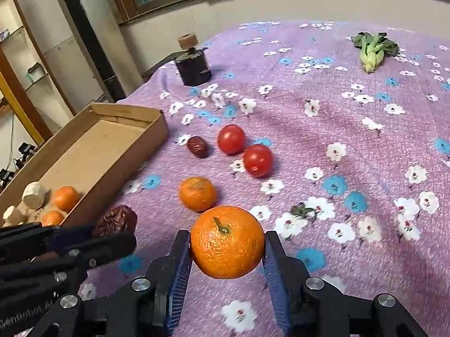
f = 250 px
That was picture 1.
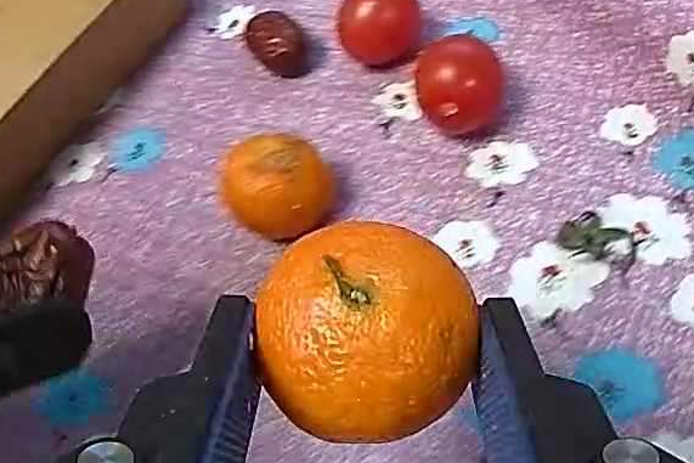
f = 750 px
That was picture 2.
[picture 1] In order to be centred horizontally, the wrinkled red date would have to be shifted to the right.
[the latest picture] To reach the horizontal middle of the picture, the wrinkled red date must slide right.
